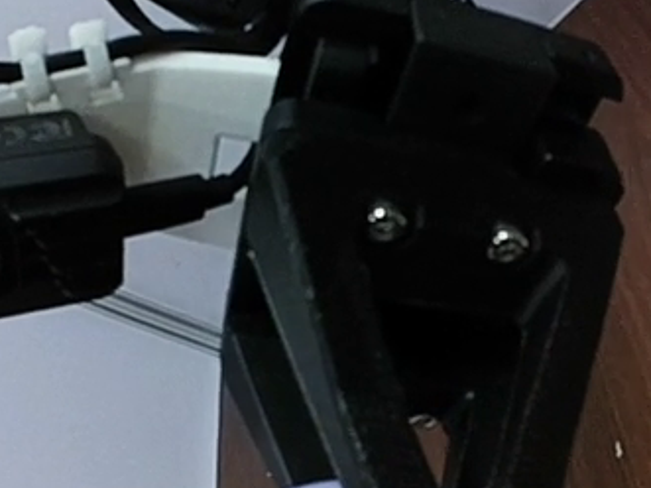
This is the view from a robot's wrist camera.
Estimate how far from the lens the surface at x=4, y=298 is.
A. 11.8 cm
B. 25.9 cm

A.

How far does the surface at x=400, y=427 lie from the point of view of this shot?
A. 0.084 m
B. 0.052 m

A.

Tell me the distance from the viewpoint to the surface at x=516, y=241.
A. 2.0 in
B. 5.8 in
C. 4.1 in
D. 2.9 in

C.

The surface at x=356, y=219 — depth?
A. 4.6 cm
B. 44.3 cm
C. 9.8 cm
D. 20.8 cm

C.

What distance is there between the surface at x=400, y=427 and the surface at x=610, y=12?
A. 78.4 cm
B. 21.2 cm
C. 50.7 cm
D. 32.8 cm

C.

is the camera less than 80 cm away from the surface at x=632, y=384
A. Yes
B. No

A.

